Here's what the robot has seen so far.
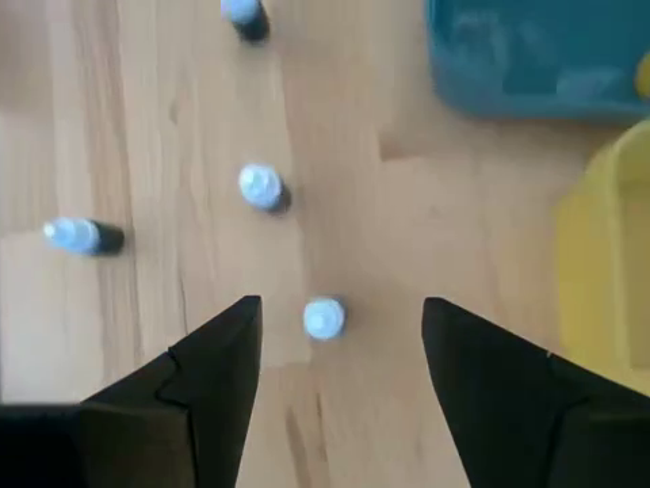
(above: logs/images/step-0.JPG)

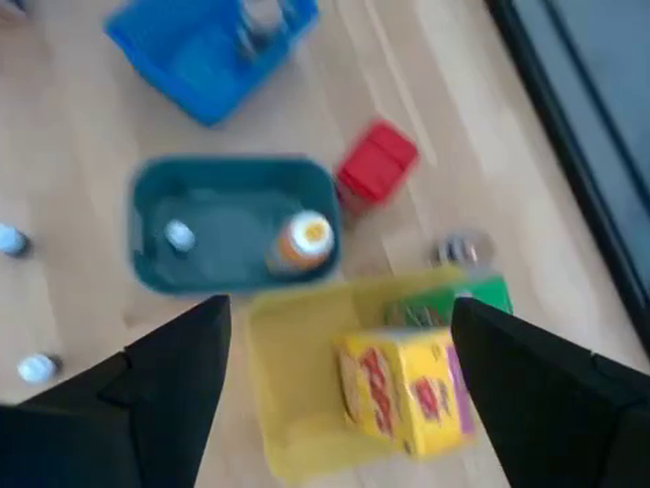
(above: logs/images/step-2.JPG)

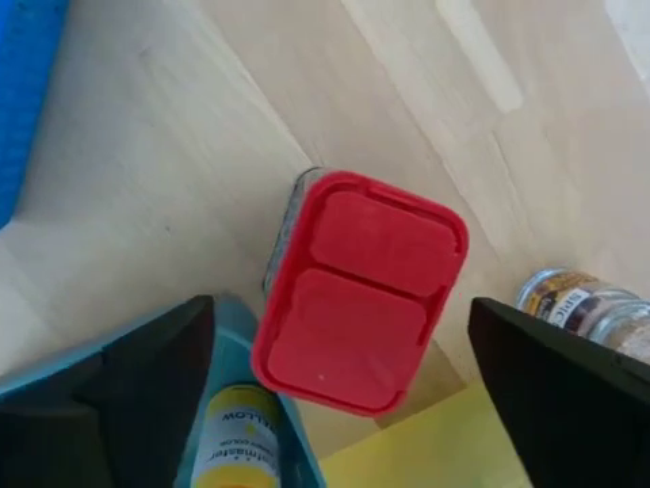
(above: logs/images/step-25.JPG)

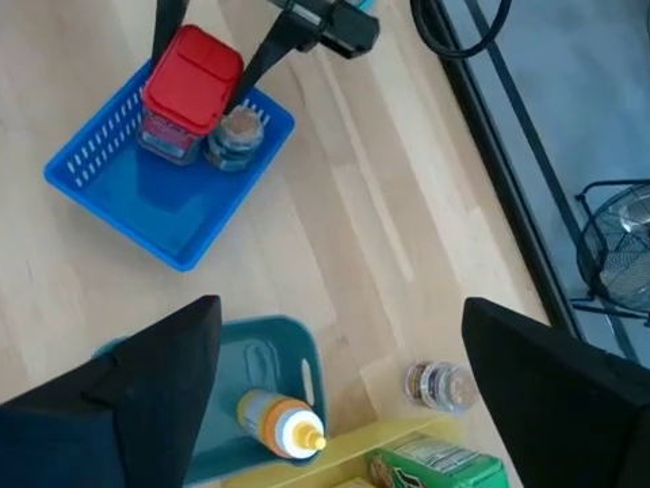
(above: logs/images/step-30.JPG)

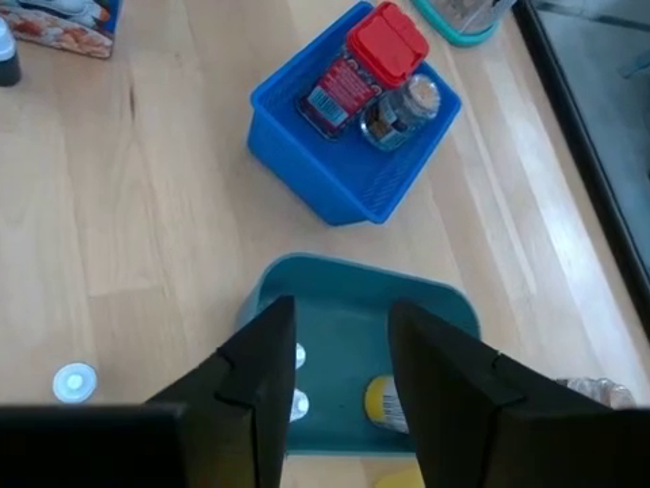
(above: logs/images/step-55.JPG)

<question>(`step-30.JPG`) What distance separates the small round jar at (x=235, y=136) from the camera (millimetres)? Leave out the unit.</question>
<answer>331</answer>
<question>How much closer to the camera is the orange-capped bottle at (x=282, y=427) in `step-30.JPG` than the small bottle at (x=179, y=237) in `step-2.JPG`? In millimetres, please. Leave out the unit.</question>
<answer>67</answer>
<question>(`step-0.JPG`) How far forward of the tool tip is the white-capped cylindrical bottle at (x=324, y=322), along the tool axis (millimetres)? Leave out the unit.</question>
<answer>66</answer>
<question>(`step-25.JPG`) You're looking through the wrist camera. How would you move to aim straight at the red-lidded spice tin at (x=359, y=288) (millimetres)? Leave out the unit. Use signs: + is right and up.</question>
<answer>[+4, +2]</answer>
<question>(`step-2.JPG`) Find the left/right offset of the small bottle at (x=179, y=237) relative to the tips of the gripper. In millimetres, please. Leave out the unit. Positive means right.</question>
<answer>-105</answer>
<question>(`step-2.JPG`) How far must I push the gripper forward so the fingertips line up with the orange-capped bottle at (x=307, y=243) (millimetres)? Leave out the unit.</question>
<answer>179</answer>
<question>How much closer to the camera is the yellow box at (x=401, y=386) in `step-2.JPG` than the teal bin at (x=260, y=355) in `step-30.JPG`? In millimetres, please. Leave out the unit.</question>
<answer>94</answer>
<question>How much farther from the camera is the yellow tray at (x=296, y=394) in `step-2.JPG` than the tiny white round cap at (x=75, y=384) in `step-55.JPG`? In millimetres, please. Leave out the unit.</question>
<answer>175</answer>
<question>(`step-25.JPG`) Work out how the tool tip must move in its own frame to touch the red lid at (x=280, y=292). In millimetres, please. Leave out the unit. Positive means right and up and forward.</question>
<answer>[-17, +0, +13]</answer>
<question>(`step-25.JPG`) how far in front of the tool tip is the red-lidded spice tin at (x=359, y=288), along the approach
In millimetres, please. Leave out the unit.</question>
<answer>13</answer>
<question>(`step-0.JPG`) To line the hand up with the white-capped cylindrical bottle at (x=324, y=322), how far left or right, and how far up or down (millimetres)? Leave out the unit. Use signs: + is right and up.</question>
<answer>[-3, -41]</answer>
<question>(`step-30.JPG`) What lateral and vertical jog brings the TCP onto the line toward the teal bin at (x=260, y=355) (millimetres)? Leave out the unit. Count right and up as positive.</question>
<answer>[-47, -156]</answer>
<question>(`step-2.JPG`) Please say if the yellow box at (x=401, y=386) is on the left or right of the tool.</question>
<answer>right</answer>
